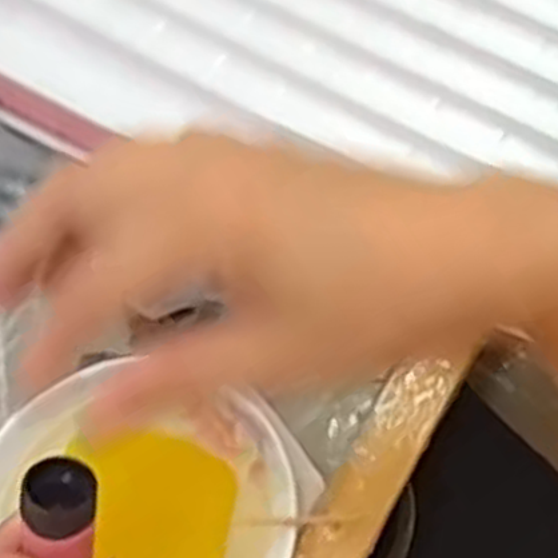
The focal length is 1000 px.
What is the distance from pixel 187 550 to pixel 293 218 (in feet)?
0.856

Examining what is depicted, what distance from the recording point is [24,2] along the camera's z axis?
467 mm

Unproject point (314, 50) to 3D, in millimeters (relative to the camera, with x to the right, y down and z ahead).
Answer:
(17, -109, 474)

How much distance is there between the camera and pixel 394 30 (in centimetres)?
47.9

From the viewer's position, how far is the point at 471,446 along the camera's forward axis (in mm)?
585

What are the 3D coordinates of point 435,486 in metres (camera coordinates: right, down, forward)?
(0.092, 0.121, 0.577)

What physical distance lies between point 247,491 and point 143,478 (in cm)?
5.5

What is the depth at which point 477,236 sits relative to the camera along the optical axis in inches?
9.87

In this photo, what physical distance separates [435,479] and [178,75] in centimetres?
27.9

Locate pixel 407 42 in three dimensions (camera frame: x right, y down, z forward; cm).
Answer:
(6.2, -11.5, 47.7)

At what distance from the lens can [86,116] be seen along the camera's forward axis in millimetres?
450

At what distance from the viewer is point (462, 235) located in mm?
250

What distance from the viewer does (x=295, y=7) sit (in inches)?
19.05

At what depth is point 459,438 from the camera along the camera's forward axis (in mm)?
586

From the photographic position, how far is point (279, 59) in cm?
47.0
